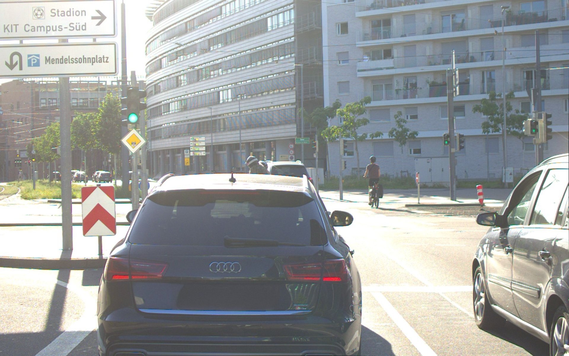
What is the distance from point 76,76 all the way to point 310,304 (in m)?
11.1

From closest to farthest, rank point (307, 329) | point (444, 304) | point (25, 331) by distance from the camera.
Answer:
1. point (307, 329)
2. point (25, 331)
3. point (444, 304)

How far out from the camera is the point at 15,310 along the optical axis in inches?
419

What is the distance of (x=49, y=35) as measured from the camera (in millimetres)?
16488

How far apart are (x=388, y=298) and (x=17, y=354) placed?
477 centimetres

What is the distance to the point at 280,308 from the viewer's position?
6.26 m

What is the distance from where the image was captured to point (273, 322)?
242 inches

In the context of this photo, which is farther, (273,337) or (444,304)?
(444,304)

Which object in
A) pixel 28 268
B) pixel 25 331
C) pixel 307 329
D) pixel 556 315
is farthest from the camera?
pixel 28 268

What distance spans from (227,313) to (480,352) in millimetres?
2808

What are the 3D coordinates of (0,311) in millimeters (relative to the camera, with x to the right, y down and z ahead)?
(-2948, 1417, 10611)

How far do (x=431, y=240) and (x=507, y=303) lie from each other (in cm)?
1098

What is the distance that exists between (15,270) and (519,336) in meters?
8.43

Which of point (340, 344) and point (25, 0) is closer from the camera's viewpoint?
point (340, 344)

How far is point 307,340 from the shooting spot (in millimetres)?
6295

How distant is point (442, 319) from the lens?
1005 cm

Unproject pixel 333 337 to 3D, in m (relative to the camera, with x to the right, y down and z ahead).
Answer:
(0.31, 0.99, 6.20)

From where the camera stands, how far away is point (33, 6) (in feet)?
54.0

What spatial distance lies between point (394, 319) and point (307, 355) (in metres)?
3.91

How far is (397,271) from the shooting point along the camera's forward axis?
14.2 meters

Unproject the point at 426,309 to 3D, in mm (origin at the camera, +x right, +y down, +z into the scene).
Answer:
(1525, 1416, 10745)

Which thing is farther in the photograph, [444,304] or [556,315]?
[444,304]

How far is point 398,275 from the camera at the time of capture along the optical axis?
45.4ft
